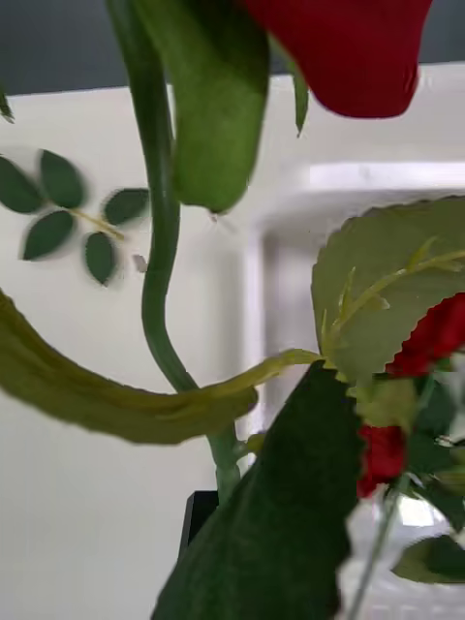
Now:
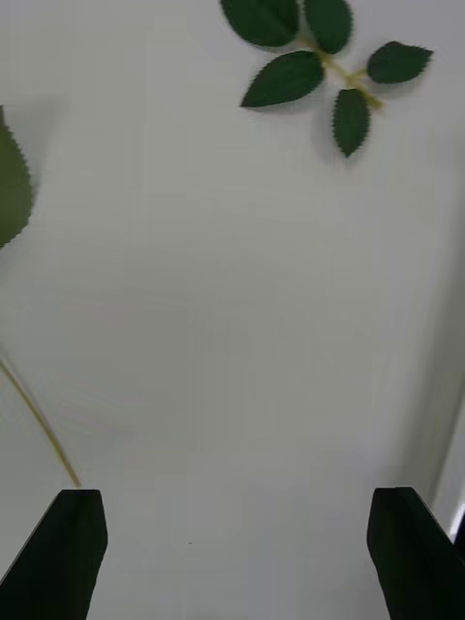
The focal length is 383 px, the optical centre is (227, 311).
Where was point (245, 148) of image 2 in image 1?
[31, 291]
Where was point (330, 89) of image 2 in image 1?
[83, 234]
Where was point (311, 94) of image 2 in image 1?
[69, 240]
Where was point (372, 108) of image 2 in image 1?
[118, 240]
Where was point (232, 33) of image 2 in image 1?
[0, 207]
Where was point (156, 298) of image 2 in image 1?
out of view
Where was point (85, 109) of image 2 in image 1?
out of view
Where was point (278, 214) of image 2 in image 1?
[69, 336]
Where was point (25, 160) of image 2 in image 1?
out of view
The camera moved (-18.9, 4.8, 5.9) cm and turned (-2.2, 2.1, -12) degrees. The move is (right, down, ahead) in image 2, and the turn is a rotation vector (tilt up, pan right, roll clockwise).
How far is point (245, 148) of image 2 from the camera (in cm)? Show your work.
Match in image 1: (31, 291)
Lens distortion: small
With the camera's turn undone = (31, 291) rotated by (2.2, -2.1, 12) degrees = (22, 233)
Disparity in x = 22 − 245 = -223 px
Pixels from centre = 22 − 227 = -205 px
Depth = (focal length × move right − pixels from centre × move ahead) ÷ disparity = (383 × (-18.9) − (-205) × 5.9) ÷ (-223) = (-7238.7 − (-1209.5)) ÷ (-223) = -6029.2 ÷ (-223) = 27.0 cm
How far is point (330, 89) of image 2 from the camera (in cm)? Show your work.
Match in image 1: (83, 234)
Lens distortion: small
With the camera's turn undone = (83, 234) rotated by (2.2, -2.1, 12) degrees = (87, 187)
Disparity in x = 87 − 330 = -243 px
Pixels from centre = 87 − 227 = -140 px
Depth = (focal length × move right − pixels from centre × move ahead) ÷ disparity = (383 × (-18.9) − (-140) × 5.9) ÷ (-243) = (-7238.7 − (-826)) ÷ (-243) = -6412.7 ÷ (-243) = 26.4 cm
